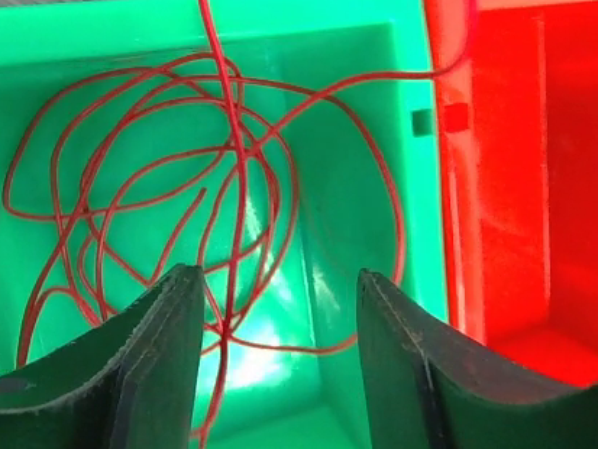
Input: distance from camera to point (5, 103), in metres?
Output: Approximately 0.170 metres.
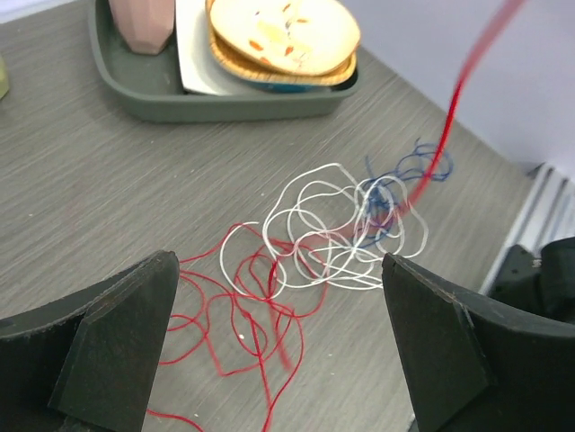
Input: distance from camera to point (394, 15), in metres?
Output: Approximately 0.614 metres.
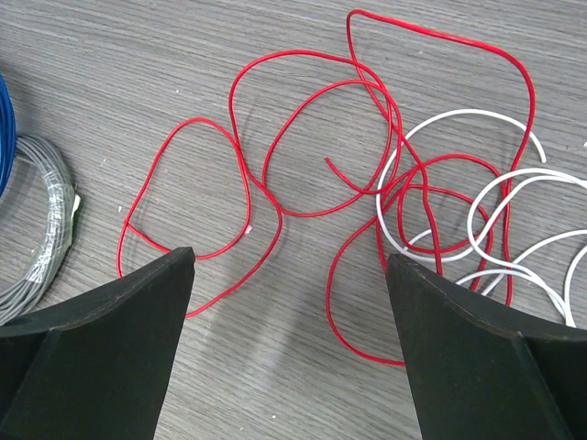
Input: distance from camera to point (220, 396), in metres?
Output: Approximately 0.186 metres.
